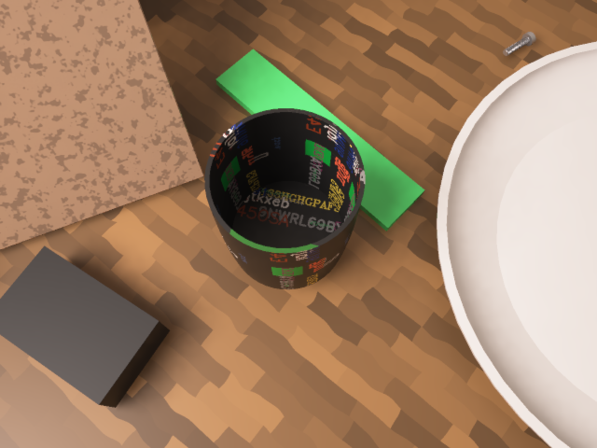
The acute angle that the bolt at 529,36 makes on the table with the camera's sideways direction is 34 degrees.
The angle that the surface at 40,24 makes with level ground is 58 degrees.
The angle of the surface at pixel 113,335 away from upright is 90 degrees.
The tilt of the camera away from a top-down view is 21 degrees.
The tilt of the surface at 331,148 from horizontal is 89 degrees.
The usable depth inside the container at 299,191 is 0.062 metres.
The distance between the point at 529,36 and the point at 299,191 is 0.165 metres.
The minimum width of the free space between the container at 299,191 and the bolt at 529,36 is 0.136 metres.
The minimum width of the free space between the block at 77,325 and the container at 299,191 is 0.043 metres.
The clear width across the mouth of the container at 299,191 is 0.061 metres.
